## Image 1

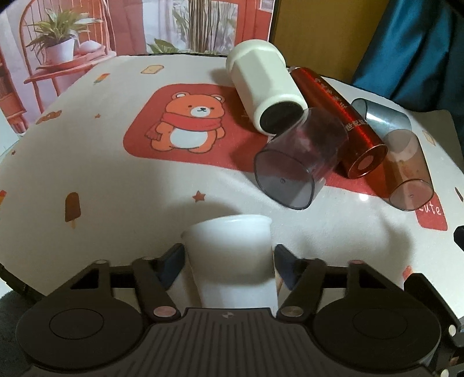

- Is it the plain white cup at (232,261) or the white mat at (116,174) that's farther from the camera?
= white mat
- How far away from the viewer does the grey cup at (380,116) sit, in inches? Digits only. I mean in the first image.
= 9.0
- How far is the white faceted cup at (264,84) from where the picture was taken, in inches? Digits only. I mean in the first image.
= 8.6
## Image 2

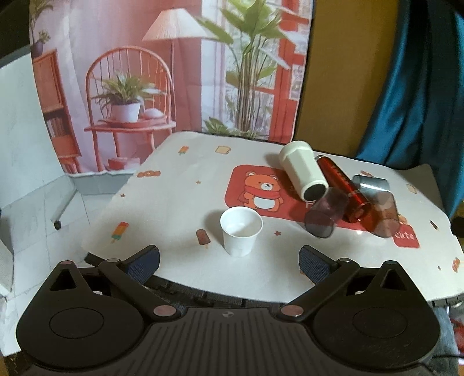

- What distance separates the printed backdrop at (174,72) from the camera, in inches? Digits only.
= 27.7
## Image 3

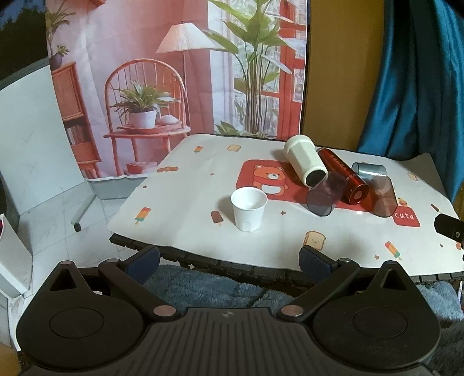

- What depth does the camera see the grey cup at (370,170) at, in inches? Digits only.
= 18.5
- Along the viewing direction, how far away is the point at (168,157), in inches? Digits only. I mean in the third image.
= 25.8
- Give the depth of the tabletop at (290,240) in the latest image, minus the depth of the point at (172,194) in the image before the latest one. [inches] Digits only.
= -2.9
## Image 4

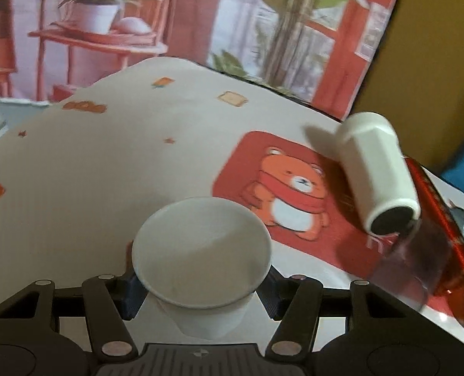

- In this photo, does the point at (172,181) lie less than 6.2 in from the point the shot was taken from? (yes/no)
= no
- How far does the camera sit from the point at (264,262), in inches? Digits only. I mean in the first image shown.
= 5.0
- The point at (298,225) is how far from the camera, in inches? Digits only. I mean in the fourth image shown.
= 11.0
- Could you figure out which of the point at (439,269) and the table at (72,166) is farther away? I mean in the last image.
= table at (72,166)
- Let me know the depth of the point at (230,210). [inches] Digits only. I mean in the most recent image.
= 5.6
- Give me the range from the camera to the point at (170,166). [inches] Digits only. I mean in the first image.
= 8.8
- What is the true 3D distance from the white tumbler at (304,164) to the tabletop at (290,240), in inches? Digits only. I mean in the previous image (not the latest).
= 7.8
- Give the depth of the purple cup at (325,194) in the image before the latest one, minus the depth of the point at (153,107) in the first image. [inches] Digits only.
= 4.6
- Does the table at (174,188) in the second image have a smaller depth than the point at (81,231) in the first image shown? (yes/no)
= no
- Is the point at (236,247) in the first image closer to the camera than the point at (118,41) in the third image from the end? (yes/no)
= yes
